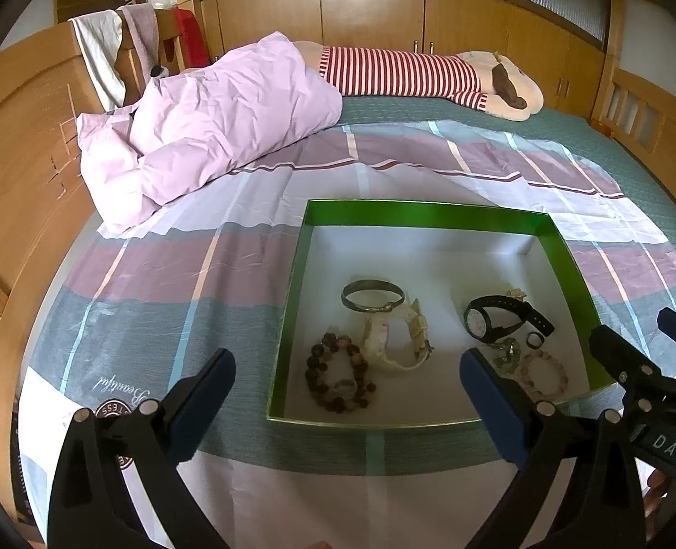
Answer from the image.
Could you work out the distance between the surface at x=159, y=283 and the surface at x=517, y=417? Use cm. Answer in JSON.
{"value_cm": 37.6}
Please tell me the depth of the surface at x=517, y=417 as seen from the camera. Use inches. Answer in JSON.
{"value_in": 2.4}
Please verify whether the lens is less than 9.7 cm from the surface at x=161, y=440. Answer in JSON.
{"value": true}
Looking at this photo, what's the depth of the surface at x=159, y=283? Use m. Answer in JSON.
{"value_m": 0.305}
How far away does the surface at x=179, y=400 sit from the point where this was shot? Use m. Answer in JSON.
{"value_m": 0.070}
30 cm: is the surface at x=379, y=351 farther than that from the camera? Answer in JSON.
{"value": false}
